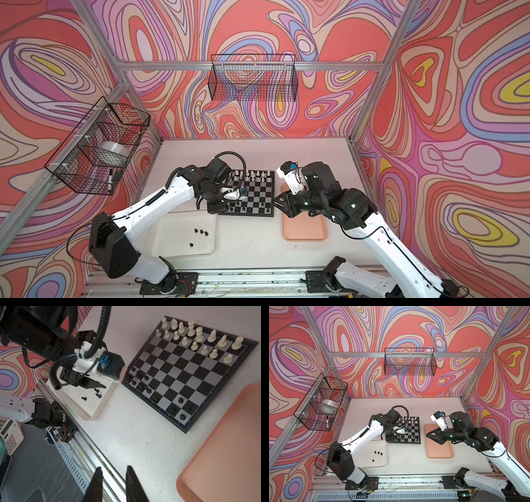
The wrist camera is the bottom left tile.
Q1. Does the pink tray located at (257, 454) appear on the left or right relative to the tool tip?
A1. right

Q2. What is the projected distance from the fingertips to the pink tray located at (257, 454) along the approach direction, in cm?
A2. 12.3cm

